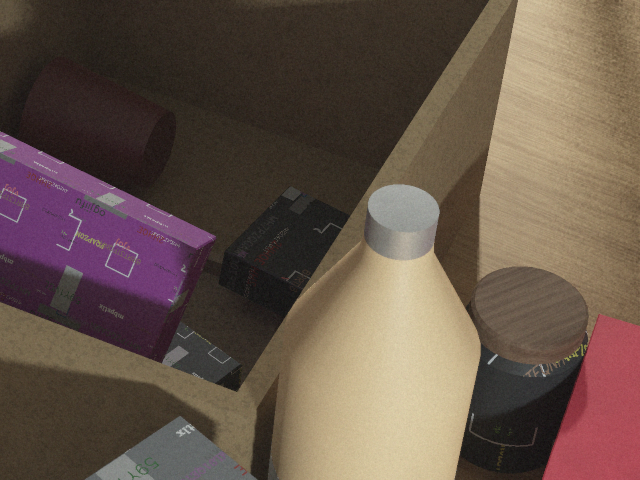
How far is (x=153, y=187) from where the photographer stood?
4.104 ft

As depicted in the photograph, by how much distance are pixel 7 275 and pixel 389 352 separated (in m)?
0.268

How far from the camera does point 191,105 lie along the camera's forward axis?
1.318 meters

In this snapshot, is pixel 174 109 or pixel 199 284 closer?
pixel 199 284

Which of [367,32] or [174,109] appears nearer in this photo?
[367,32]

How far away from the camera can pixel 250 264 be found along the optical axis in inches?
44.76

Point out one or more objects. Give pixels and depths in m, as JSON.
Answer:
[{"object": "jar", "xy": [522, 366], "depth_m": 1.037}]

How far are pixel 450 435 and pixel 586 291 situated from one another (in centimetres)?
39.7

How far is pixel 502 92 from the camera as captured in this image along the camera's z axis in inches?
53.75

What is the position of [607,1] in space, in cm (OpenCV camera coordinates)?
(22.2, -18.4, 146.2)

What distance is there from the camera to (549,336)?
3.388 ft

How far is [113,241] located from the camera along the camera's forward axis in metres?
0.973

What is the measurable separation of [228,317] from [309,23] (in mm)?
206

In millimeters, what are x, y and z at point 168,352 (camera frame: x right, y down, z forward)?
(-83, 62, 1039)

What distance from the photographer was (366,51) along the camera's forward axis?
1.228m

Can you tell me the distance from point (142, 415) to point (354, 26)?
1.284 feet

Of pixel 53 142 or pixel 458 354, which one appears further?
pixel 53 142

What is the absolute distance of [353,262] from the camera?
807mm
